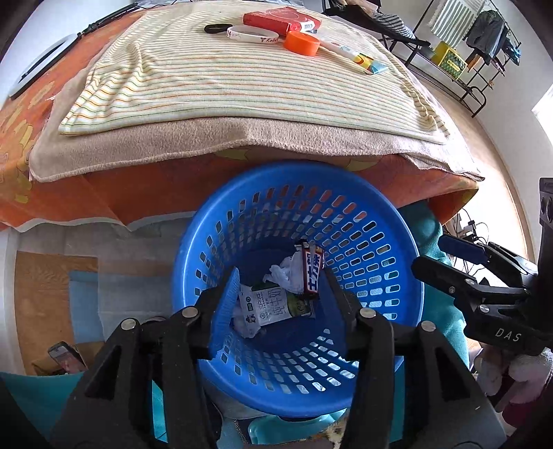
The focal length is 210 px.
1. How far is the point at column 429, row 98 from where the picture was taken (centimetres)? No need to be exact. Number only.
32
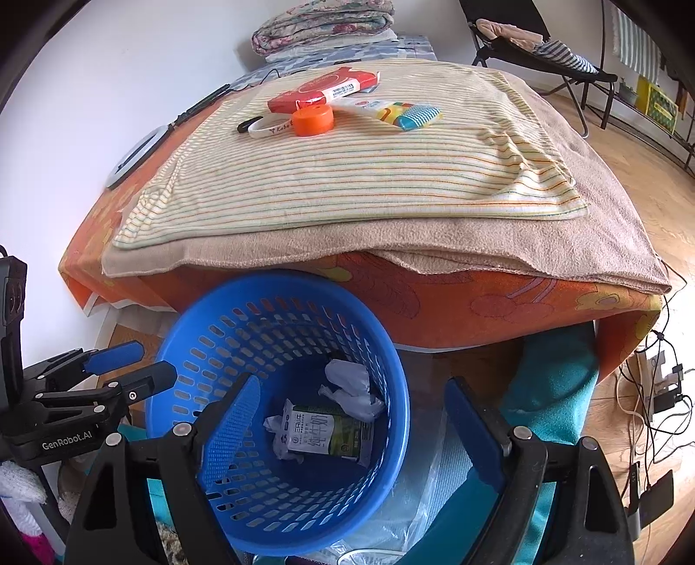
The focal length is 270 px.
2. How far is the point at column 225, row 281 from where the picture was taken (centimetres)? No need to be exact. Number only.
26
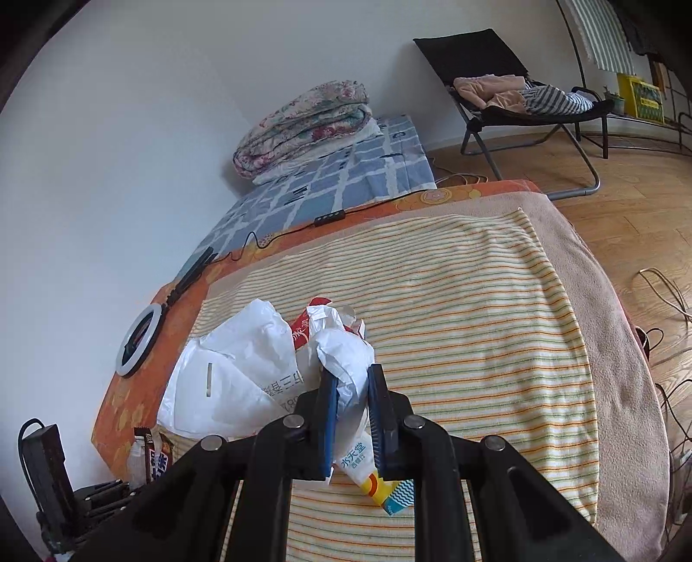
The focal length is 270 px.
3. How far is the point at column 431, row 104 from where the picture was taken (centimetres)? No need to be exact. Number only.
122
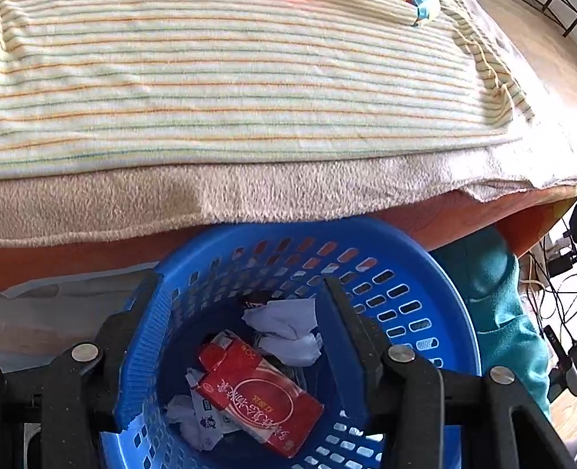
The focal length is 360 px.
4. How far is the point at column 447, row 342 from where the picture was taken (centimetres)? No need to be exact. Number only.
25
